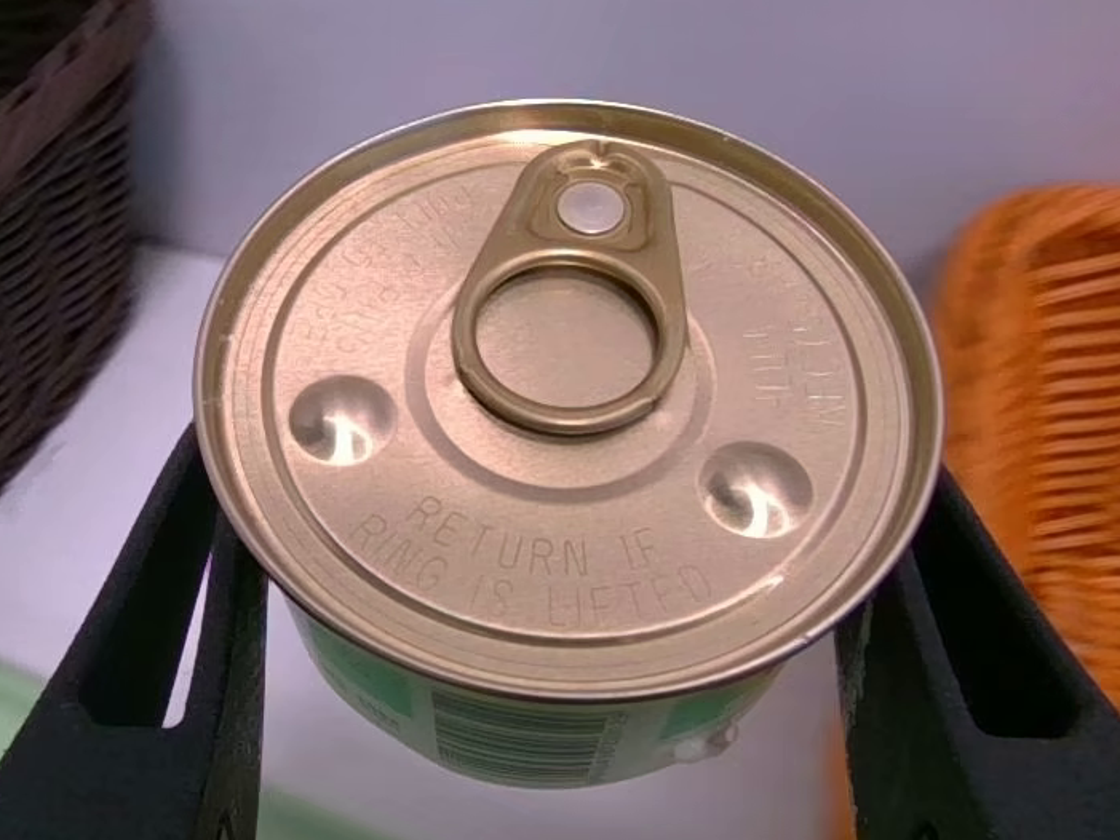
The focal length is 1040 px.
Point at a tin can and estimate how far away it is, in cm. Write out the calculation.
Location: (567, 433)
Opposite edges: (304, 179), (801, 648)
Span in pixels = √((801 − 304)² + (648 − 179)²) = 683 px
Real span ≈ 6.6 cm
Distance = focal length × real span ÷ span in pixels = 1040 × 6.6 ÷ 683 = 10.0 cm
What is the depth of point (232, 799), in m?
0.085
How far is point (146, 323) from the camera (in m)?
0.352
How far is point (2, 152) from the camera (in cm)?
23.5
